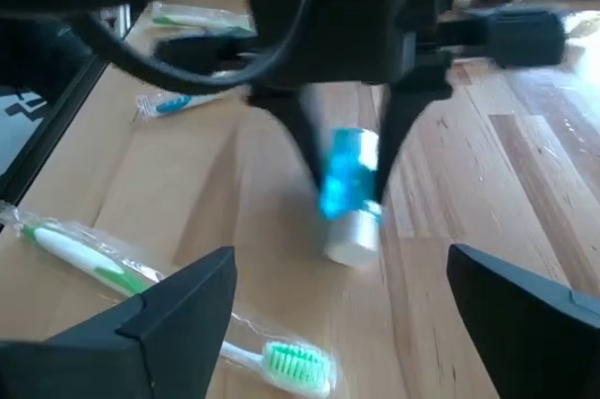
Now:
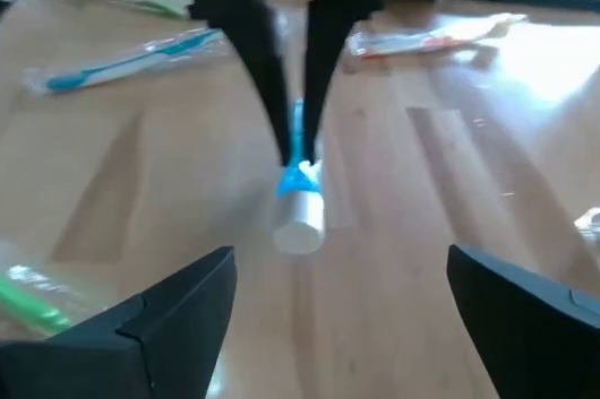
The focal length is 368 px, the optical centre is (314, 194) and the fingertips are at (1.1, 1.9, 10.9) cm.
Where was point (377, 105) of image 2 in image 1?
[458, 114]
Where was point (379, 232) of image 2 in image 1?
[471, 239]
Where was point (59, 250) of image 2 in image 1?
[179, 253]
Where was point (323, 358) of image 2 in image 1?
[424, 362]
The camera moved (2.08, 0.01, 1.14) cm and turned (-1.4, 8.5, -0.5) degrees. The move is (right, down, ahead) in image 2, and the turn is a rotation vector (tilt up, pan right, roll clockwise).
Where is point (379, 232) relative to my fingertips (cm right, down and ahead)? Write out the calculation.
In image 1: (471, 239)
Lens distortion: small
Without the rotation = (471, 239) rotated by (1.4, -8.5, 0.5) degrees = (409, 229)
Parallax in x = 409 - 379 = 30 px
Pixels from centre = 409 - 314 = 95 px
Depth = (focal length * move right - pixels from centre * move ahead) / parallax = (368 * 2.08 - 95 * 1.14) / 30 = (765.44 - 108.3) / 30 = 657.14 / 30 = 21.9 cm
Right of the camera = (x - centre x) * depth / focal length = (379 - 314) * 21.9 / 368 = 3.9 cm
Down from the camera = (y - centre y) * depth / focal length = (232 - 194) * 21.9 / 368 = 2.3 cm
Offset = (right, down, depth) - fingertips = (3.9, 2.3, 21.9) - (1.1, 1.9, 10.9) = (2.8, 0.4, 11.0) cm
Between the fingers? no
